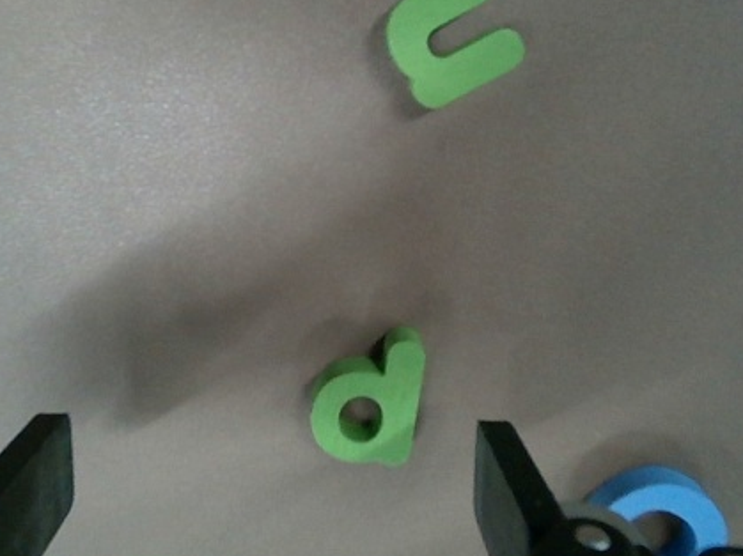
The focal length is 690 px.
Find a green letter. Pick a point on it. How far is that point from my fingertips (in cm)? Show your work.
Where the fingertips would meet: at (274, 453), depth ≈ 16.4 cm
Green letter: at (385, 441), depth ≈ 16.0 cm
Forward = object depth − fingertip depth = 16.0 − 16.4 = -0.4 cm
Right of the fingertips ≈ 2.6 cm
Down from the fingertips ≈ -0.4 cm
Total distance = √(forward² + right² + down²) = √((-0.4)² + 2.6² + (-0.4)²) = 2.7 cm
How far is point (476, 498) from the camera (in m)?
0.148
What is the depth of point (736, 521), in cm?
17.0
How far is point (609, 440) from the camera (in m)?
0.166
